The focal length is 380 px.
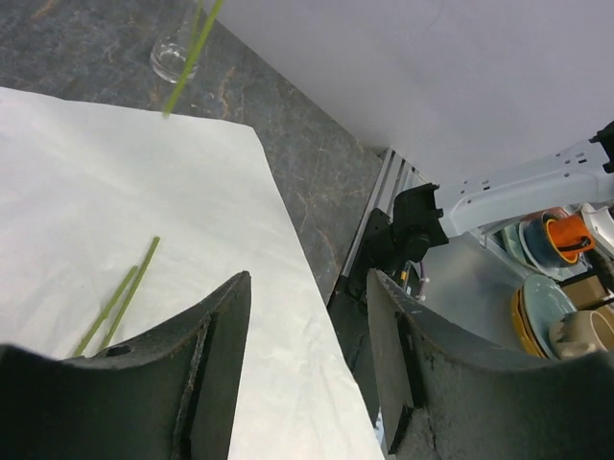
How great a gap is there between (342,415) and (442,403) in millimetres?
426

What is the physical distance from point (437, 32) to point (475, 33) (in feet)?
0.201

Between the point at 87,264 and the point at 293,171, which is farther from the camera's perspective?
the point at 293,171

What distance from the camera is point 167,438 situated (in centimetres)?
6.7

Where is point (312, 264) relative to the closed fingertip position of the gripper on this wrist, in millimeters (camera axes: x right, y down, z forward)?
(2, 30, 393)

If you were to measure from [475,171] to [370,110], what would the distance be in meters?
0.269

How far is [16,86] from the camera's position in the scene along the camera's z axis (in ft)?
1.398

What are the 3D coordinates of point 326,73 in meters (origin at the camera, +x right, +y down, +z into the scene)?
(0.028, -0.315, 0.745)

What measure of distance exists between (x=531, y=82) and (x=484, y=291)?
1.313ft

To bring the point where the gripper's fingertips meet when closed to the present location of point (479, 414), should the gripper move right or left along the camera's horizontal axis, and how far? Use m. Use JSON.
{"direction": "right", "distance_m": 0.026}

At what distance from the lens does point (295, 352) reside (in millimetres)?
455

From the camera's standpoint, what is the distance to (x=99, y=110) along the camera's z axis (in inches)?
18.20

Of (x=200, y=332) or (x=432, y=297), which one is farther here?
(x=432, y=297)

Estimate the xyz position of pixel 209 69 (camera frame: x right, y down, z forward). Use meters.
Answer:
(-0.172, -0.272, 0.626)

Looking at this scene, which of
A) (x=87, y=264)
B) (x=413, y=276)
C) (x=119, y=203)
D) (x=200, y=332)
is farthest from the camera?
(x=413, y=276)

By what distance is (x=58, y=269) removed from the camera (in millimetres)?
357

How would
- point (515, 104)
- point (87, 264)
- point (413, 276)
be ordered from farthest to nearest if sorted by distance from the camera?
point (515, 104) → point (413, 276) → point (87, 264)

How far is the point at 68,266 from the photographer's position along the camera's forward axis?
36.4 centimetres

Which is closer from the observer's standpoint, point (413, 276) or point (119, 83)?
point (119, 83)

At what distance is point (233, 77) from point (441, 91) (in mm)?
390

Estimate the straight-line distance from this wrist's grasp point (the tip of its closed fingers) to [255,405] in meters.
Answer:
0.305

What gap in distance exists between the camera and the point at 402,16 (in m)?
0.647

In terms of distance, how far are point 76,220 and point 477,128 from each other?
2.330 ft

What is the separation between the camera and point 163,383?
0.061 meters

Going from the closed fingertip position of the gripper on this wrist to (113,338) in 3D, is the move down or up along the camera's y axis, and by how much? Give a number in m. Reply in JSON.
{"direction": "down", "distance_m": 0.084}

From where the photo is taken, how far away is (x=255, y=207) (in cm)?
53.3

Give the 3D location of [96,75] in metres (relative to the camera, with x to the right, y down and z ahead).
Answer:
(-0.287, -0.208, 0.494)
